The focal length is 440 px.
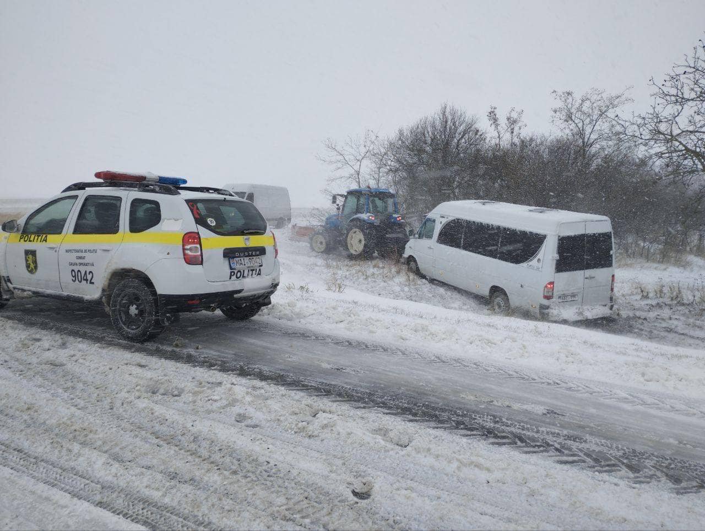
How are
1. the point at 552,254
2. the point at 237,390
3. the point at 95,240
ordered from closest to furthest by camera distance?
the point at 237,390 → the point at 95,240 → the point at 552,254

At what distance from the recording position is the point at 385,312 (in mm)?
7410

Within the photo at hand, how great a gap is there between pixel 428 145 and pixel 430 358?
64.6 ft

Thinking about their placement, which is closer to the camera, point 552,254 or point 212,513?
point 212,513

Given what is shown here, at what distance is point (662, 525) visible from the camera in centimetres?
242

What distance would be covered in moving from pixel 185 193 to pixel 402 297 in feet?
23.8

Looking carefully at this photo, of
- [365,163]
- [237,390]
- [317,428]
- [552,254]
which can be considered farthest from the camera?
[365,163]

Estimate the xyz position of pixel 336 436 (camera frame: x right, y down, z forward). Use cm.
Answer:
(-12, 126, 322)

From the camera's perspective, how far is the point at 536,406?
13.0 ft

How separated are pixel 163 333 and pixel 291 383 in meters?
2.43

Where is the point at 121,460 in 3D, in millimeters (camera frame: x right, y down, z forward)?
(-1503, 1273, 2855)

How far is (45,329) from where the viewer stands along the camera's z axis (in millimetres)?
5602

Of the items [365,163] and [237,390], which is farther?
[365,163]

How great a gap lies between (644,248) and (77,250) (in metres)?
22.5

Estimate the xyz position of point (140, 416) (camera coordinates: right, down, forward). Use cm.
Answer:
(-165, 118, 342)

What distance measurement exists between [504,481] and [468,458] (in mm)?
298

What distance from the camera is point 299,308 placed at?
7164mm

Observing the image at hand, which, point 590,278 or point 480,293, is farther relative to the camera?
point 480,293

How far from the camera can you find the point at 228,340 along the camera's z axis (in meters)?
5.52

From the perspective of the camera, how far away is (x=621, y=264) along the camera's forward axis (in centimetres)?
1873

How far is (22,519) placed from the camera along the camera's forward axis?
2352mm

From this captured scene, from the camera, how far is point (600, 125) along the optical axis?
1069 inches

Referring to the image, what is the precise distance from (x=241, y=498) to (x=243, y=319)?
4161 millimetres
